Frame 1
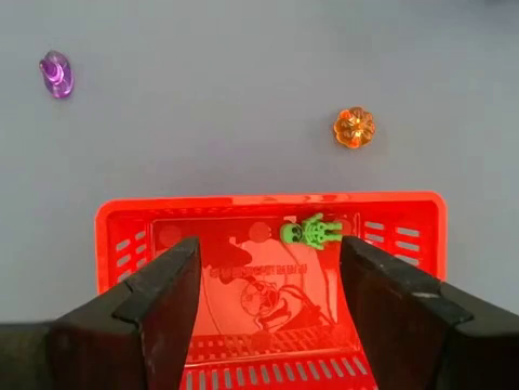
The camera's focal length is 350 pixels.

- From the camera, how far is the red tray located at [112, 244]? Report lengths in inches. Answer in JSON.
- {"estimate_in": 5.5}
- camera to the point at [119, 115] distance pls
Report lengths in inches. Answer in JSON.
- {"estimate_in": 7.5}
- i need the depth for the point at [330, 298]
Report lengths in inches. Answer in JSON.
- {"estimate_in": 8.4}
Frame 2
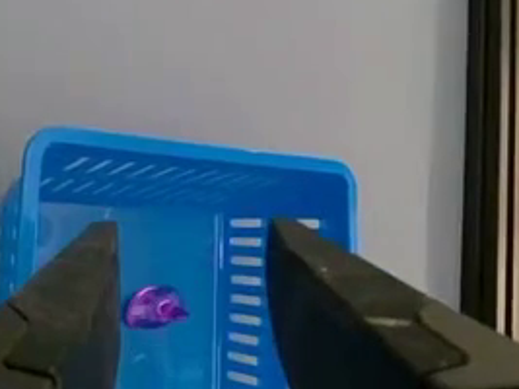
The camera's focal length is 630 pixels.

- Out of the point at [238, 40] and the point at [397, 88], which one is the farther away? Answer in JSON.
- {"estimate": "point at [397, 88]"}
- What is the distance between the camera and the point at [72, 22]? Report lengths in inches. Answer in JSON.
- {"estimate_in": 8.7}
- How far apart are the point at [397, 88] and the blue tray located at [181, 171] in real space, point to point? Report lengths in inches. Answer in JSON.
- {"estimate_in": 7.0}
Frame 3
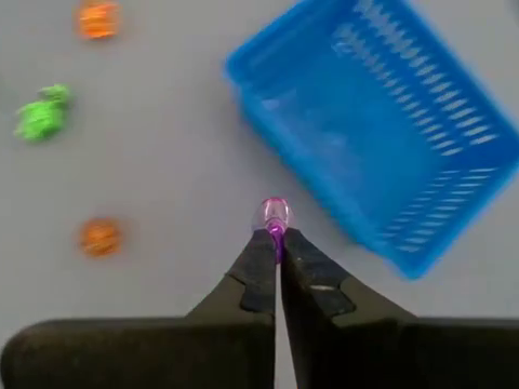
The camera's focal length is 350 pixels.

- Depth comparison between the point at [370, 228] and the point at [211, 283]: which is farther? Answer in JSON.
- {"estimate": "point at [211, 283]"}
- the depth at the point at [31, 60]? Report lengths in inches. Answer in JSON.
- {"estimate_in": 8.7}
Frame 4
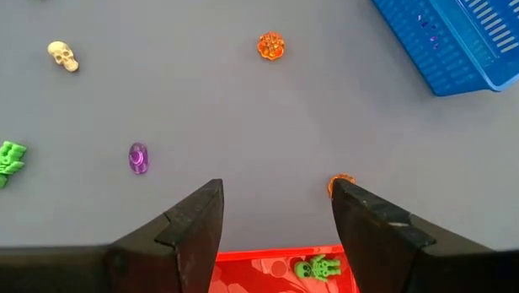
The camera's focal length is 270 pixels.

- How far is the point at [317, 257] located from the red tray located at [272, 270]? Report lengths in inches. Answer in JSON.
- {"estimate_in": 1.4}
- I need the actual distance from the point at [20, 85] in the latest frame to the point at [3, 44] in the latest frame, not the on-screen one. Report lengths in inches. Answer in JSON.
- {"estimate_in": 1.5}
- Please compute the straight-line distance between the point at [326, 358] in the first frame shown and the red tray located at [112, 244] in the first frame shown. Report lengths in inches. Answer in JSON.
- {"estimate_in": 5.6}
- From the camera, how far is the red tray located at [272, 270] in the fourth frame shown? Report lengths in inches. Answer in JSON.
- {"estimate_in": 8.2}
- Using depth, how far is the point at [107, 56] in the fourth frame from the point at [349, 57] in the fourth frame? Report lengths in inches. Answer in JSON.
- {"estimate_in": 8.7}
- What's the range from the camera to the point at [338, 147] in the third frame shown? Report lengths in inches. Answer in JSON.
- {"estimate_in": 9.9}
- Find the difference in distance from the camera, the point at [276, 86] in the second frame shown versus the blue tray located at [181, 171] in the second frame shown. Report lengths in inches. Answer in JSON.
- {"estimate_in": 3.5}
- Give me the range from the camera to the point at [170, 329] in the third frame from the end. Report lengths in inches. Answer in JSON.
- {"estimate_in": 9.4}
